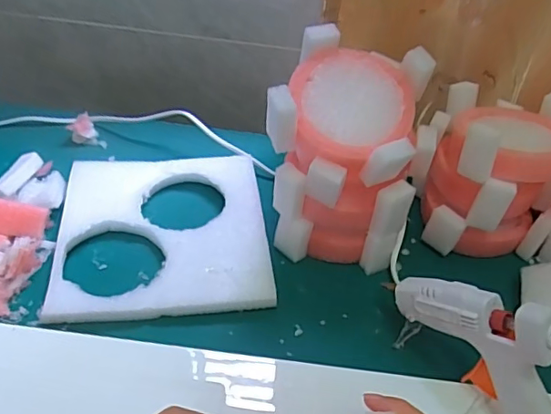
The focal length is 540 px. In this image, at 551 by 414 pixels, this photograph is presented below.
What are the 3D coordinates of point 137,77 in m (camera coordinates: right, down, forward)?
(-0.185, -0.175, 0.735)

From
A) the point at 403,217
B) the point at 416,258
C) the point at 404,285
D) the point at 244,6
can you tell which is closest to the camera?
the point at 404,285

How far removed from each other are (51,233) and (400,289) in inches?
11.82

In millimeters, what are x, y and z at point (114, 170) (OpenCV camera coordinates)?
(-157, -35, 530)

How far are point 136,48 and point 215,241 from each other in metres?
0.36

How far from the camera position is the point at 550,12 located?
49.0 cm

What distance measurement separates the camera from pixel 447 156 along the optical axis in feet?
1.62

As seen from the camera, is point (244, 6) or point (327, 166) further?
point (244, 6)

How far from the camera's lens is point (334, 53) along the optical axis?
1.421ft

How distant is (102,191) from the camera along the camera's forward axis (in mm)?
505

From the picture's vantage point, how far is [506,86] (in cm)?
54.8

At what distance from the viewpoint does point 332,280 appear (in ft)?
1.54

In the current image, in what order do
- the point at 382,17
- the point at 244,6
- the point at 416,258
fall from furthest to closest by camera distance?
the point at 244,6
the point at 382,17
the point at 416,258

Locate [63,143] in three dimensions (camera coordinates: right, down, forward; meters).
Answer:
(-0.220, -0.066, 0.567)

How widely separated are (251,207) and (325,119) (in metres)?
0.12

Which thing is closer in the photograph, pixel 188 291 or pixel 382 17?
pixel 188 291

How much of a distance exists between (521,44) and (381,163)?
245 millimetres

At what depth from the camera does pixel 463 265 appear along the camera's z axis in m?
0.50

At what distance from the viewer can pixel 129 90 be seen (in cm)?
74.5

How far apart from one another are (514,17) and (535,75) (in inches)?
2.38

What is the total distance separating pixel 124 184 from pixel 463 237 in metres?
0.32

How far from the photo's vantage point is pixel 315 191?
42.0 centimetres
